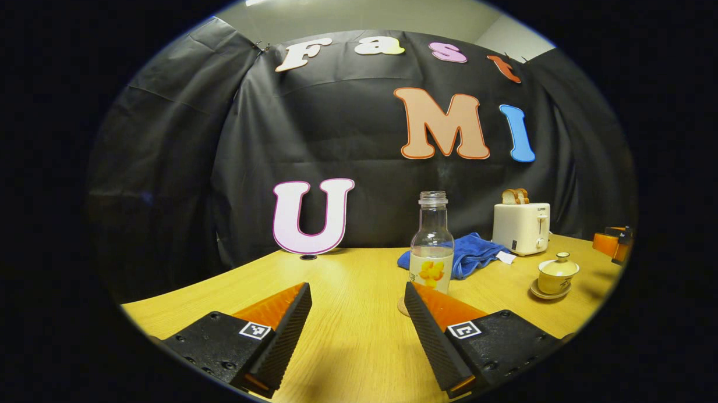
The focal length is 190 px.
The spot at [413, 193] from the spot at [325, 279], distance, in inches? Approximately 20.0 inches
So how far away from us is the spot at [413, 193] in this picture, in inches? Approximately 29.2 inches
Work out how far the spot at [493, 250] is from the camera's viewpoint. [inches] Approximately 18.9 inches
Is the spot at [359, 115] at a shallower depth than the spot at [325, 279]? Nope
Is it more than 70 inches from the camera to the spot at [486, 238]? Nope
